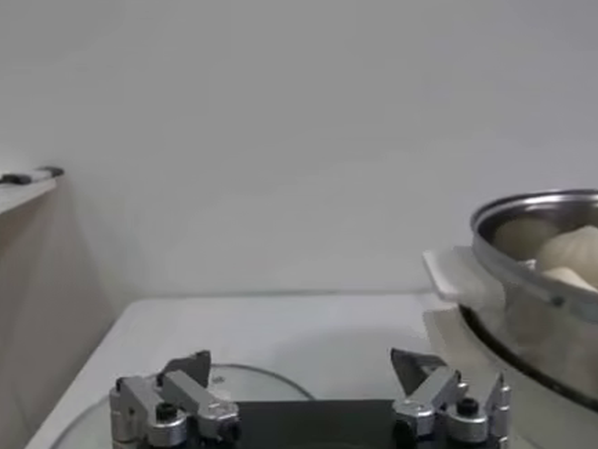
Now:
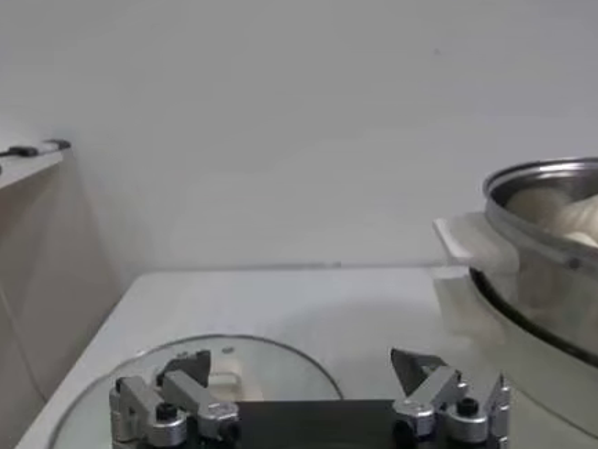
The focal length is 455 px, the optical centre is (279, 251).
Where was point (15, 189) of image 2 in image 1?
[7, 217]
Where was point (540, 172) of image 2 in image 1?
[526, 204]
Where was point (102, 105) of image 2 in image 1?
[96, 134]
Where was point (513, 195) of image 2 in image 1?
[500, 227]
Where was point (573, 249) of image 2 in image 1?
[557, 288]
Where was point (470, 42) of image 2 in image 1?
[457, 74]
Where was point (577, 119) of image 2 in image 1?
[563, 148]
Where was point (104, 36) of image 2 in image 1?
[98, 67]
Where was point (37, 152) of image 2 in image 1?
[30, 180]
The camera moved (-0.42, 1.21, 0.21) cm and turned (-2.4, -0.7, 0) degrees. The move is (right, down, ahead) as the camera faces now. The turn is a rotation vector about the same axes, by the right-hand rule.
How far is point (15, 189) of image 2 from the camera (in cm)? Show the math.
Same point in image 1: (7, 217)
Lens distortion: small
With the camera's turn undone = (7, 217) rotated by (2.4, 0.7, 0) degrees = (13, 198)
Shift in y = 198 - 189 = 9 px, too small to triangulate
Depth ≈ 72.3 cm
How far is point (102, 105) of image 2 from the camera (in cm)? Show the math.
Same point in image 1: (96, 134)
Lens distortion: small
With the camera's turn undone = (96, 134) rotated by (2.4, 0.7, 0) degrees = (100, 114)
Shift in y = 114 - 105 = 9 px, too small to triangulate
Depth ≈ 66.8 cm
